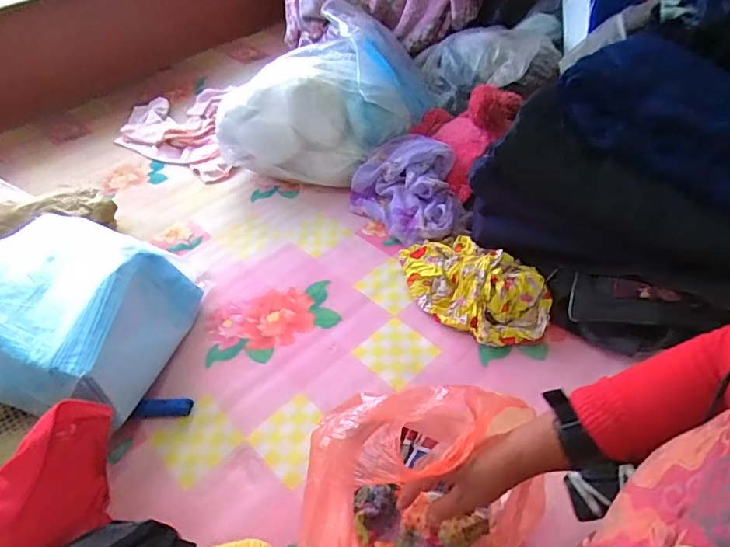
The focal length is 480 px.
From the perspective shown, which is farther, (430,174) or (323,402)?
(430,174)

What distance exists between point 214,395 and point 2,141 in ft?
3.853

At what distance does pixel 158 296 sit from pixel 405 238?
486mm

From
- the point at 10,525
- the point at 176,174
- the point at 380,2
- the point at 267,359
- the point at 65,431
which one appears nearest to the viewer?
the point at 10,525

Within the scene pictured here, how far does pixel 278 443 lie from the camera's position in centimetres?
72.1

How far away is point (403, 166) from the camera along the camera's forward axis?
106.5 cm

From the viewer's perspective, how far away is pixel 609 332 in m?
0.772

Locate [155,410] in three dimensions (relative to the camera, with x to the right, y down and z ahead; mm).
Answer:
(-334, 219, 773)

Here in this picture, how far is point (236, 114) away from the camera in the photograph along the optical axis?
1.109 m

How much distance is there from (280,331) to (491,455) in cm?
49.8

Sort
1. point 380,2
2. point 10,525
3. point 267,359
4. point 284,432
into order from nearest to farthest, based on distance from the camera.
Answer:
point 10,525 < point 284,432 < point 267,359 < point 380,2

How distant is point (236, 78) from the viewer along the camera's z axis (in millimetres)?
1618

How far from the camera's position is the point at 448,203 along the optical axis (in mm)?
1019

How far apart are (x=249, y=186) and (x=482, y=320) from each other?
2.193ft

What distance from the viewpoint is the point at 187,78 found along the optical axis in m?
1.646

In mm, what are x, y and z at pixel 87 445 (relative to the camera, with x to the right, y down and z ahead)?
(-357, 222, 622)

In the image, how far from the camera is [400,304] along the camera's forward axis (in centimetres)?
89.5

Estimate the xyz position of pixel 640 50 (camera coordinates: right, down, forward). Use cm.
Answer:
(43.7, -35.5, 76.7)

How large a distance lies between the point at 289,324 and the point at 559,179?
53.7cm

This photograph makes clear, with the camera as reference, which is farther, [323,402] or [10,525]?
[323,402]

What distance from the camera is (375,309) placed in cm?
89.2

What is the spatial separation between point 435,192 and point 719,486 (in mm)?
832

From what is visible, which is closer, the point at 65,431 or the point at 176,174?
the point at 65,431
